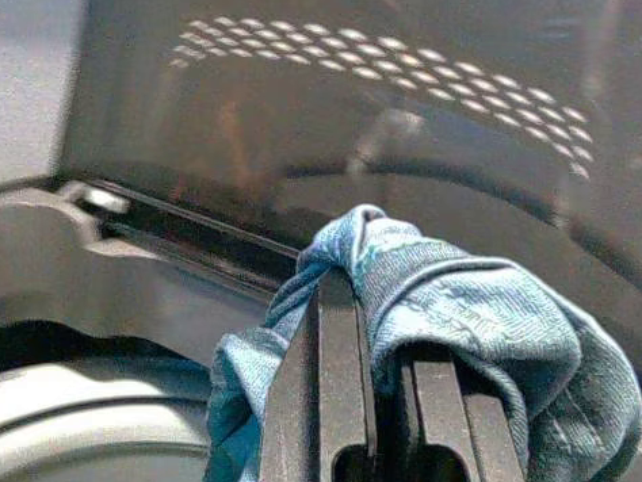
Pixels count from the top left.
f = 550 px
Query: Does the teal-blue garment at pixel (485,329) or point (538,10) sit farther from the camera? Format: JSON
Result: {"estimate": "point (538,10)"}
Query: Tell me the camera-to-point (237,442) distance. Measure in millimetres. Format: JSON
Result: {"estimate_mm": 97}
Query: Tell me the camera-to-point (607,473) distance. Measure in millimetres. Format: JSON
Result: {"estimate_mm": 94}
